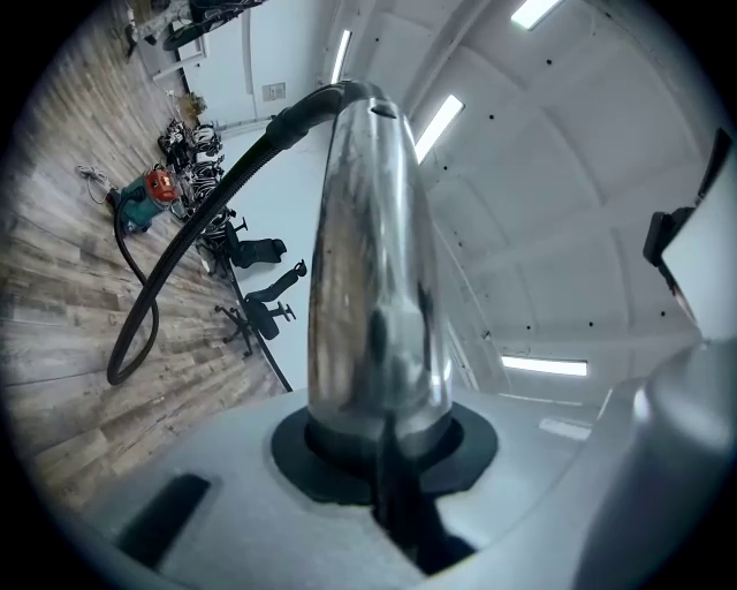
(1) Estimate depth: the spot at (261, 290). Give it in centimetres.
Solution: Approximately 178 cm
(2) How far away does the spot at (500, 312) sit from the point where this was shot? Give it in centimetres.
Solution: Approximately 284 cm
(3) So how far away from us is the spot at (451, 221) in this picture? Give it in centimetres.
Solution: Approximately 286 cm
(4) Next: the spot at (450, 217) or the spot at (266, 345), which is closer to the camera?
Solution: The spot at (266, 345)
